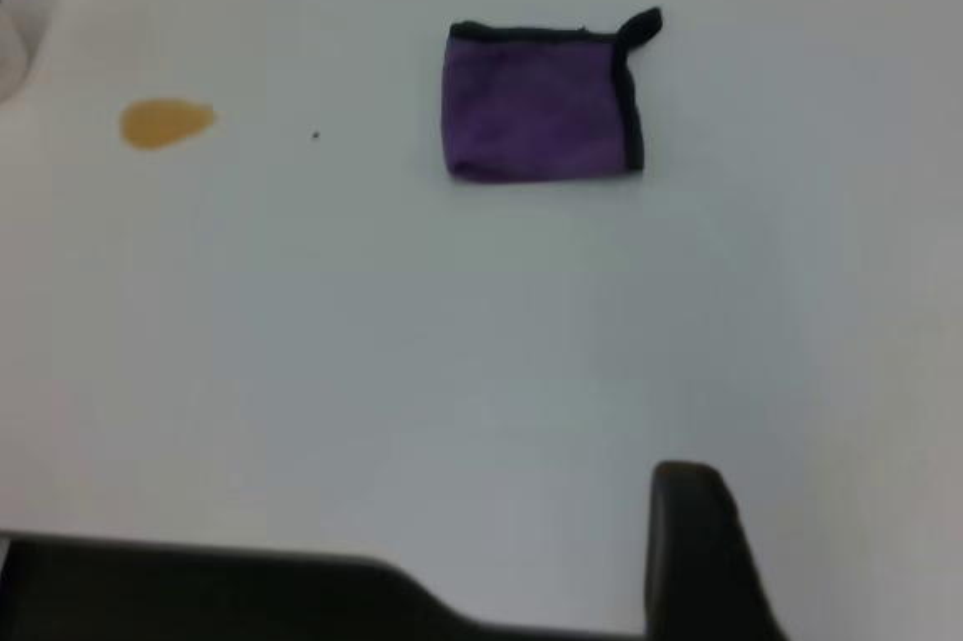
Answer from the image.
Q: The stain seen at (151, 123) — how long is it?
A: 55 millimetres.
